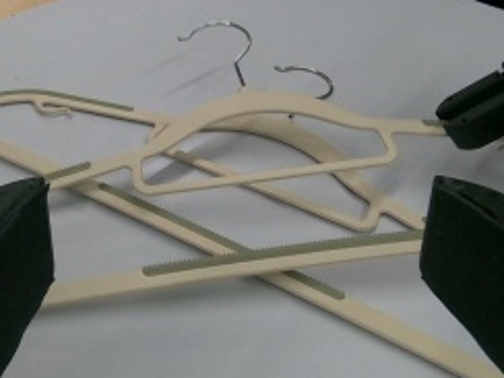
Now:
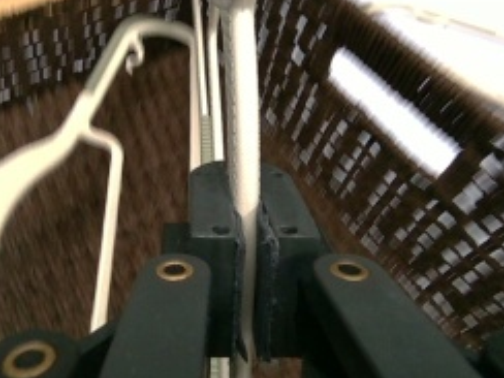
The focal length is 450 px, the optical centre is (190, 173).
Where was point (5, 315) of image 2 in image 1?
out of view
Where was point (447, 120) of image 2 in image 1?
out of view
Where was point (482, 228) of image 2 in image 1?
out of view
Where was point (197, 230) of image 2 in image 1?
on the gripper
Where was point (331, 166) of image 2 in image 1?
out of view
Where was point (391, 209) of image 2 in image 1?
out of view
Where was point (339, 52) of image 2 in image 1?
out of view
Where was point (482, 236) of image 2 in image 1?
out of view
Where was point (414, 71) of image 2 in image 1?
out of view
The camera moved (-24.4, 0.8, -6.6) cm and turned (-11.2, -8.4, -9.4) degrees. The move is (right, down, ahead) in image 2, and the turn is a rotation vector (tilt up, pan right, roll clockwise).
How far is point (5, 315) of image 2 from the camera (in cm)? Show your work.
Match in image 1: out of view, so can't triangulate
Depth ≈ 24.1 cm
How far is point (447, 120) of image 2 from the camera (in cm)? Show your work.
Match in image 1: out of view, so can't triangulate
Depth ≈ 18.8 cm
